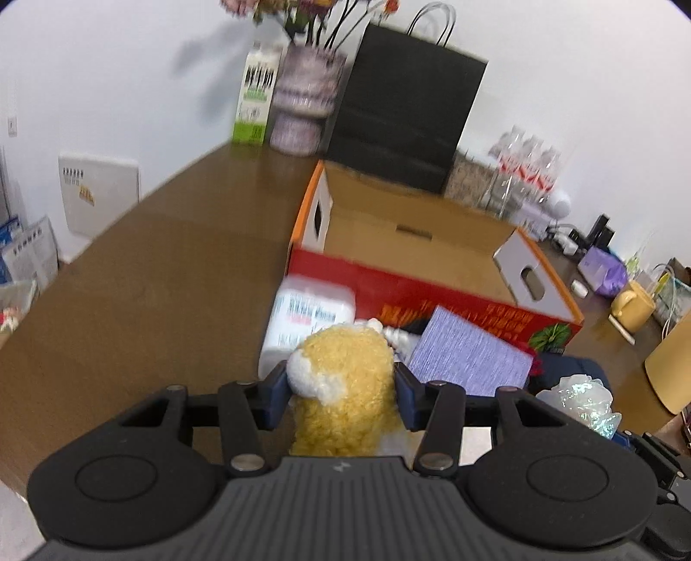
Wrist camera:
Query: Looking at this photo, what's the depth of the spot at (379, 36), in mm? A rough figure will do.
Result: I'd estimate 484 millimeters.
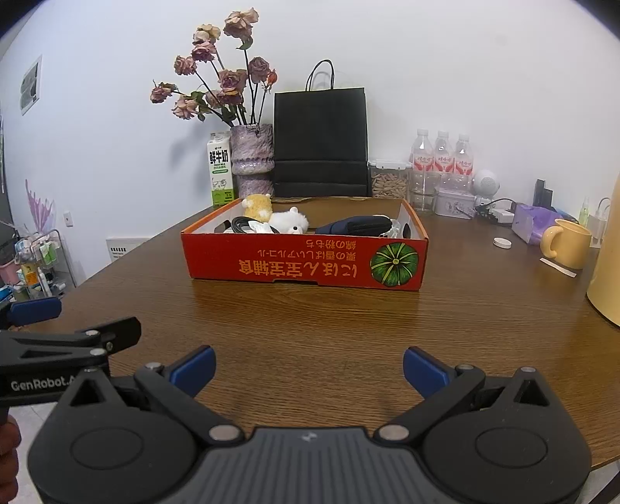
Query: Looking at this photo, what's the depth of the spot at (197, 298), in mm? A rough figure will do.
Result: I'd estimate 360 millimeters.
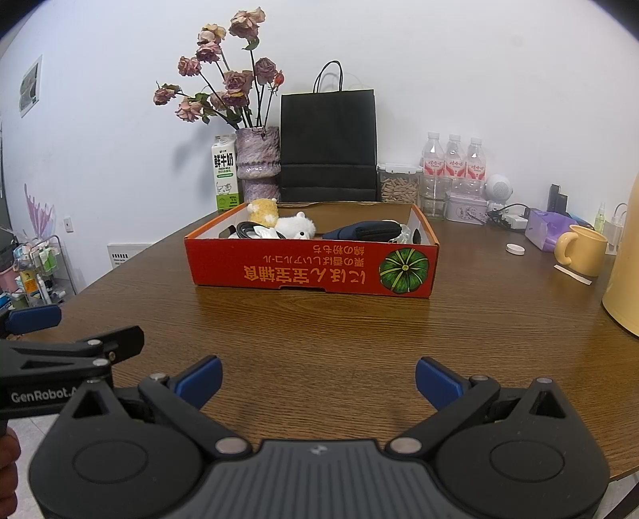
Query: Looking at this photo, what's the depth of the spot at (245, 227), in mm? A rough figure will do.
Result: I'd estimate 449 millimeters.
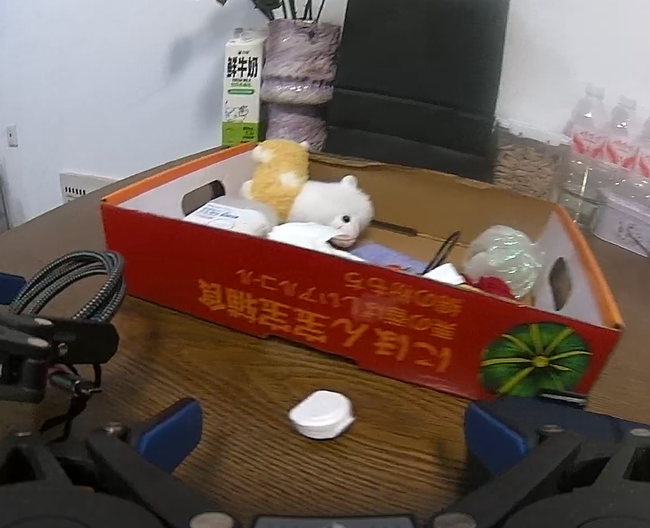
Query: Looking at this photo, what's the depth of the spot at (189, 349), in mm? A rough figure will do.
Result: I'd estimate 240 millimeters.
